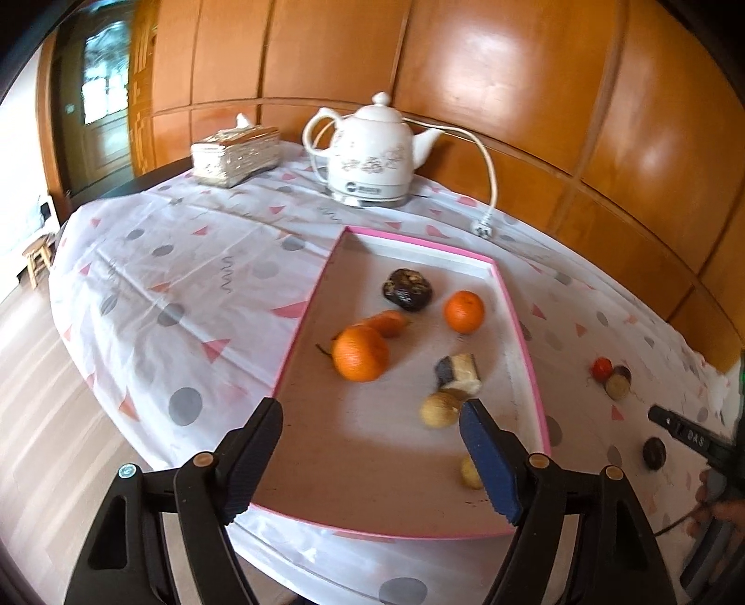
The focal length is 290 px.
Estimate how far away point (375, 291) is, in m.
0.287
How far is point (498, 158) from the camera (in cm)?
43.0
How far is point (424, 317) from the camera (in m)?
0.272
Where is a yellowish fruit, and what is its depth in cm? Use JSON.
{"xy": [441, 408], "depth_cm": 18.0}
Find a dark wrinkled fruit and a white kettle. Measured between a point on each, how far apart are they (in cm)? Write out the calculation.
Dark wrinkled fruit: at (407, 288), depth ≈ 26.4 cm
White kettle: at (373, 154), depth ≈ 38.3 cm
Offset in the image plane ≈ 22.9 cm
Depth offset = 38.3 − 26.4 = 11.9 cm
Total distance = √(offset in the image plane² + depth offset²) = √(22.9² + 11.9²) = 25.8 cm
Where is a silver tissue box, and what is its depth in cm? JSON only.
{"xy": [228, 156], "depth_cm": 41.9}
